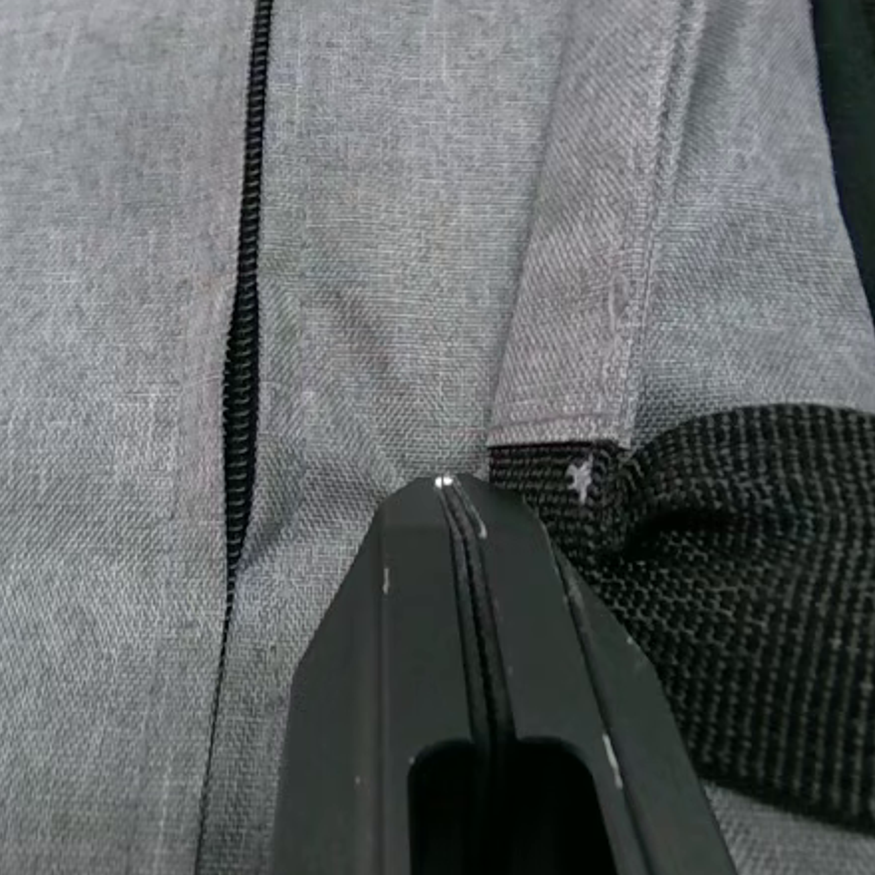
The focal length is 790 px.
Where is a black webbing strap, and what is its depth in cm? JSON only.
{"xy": [766, 583], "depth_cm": 7.8}
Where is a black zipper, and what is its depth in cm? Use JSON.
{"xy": [249, 347], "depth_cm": 10.7}
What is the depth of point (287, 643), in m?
0.090
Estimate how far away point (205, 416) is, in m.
0.103
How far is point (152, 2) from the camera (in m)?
0.133
